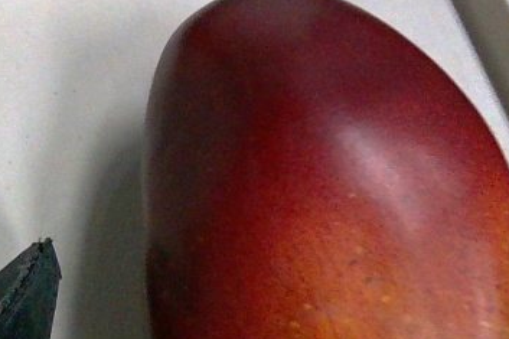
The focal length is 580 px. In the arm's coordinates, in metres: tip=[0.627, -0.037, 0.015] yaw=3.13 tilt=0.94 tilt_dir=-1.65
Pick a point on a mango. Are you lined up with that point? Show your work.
Mango: pixel (341, 247)
Going straight down, the gripper lands at: (286, 246)
Offset right in the picture ~ 0.002 m
Offset up in the picture ~ -0.006 m
Picture right, in the arm's axes = (cos(yaw), sin(yaw)) = (cos(3.13), sin(3.13)) = (-1.000, 0.012)
Picture up, in the arm's axes = (-sin(yaw), cos(yaw)) = (-0.012, -1.000)
Move = offset right * picture right + offset up * picture up = 0.002 * (-1.000, 0.012) + (-0.006) * (-0.012, -1.000) = (-0.002, 0.006) m
New position = tip + move = (0.627, -0.037) + (-0.002, 0.006) = (0.625, -0.031) m
Length of the move = sqrt((-0.002)**2 + 0.006**2) = 0.006 m
Lined up (within 0.02 m)? 0.006 < 0.02, so yes
